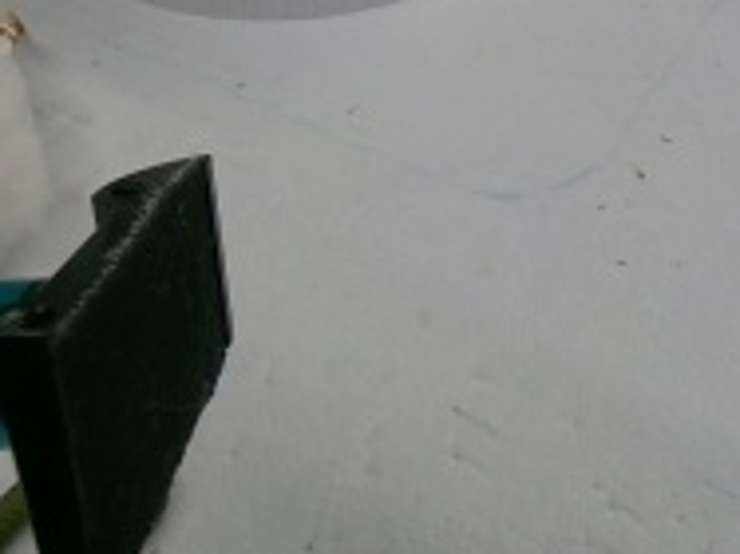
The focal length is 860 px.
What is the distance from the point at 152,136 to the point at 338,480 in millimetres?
128

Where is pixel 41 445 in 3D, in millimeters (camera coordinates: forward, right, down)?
(77, -28, 14)

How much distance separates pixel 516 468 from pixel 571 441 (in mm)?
14

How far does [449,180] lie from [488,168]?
1.2 centimetres

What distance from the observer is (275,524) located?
0.568ft

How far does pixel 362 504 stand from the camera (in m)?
0.175

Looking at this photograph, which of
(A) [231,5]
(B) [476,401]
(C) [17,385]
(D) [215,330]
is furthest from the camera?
(A) [231,5]

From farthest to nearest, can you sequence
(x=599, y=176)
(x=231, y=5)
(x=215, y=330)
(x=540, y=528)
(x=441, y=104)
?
(x=231, y=5) > (x=441, y=104) > (x=599, y=176) > (x=540, y=528) > (x=215, y=330)

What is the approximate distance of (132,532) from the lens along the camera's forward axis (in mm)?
86

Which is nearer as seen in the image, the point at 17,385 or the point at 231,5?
the point at 17,385

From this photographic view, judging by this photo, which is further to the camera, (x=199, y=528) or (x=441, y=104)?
(x=441, y=104)

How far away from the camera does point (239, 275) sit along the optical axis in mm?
219

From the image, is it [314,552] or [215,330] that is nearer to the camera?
[215,330]

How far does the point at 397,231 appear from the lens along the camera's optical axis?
0.227m

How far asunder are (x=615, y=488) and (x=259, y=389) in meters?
0.080

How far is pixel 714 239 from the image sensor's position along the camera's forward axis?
21.9 centimetres

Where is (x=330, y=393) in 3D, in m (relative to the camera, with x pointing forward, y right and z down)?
(0.193, -0.008, 0.026)

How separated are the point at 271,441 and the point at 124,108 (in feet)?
0.428

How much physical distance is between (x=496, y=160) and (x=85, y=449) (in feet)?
0.600

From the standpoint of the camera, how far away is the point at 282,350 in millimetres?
202

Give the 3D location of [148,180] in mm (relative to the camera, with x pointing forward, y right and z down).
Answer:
(104, -26, -12)

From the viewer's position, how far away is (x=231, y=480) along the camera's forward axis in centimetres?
18.0

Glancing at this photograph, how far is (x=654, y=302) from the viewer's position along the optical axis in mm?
206
